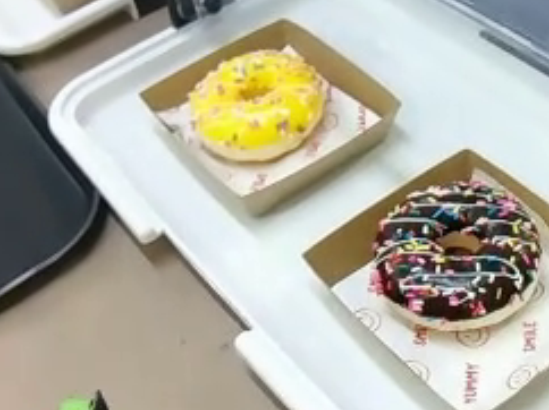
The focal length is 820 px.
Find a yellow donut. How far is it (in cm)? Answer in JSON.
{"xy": [257, 107], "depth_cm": 54.0}
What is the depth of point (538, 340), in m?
0.43
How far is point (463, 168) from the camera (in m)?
0.50
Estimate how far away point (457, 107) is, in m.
0.58
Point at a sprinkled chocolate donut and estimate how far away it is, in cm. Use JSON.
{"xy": [459, 248], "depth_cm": 44.3}
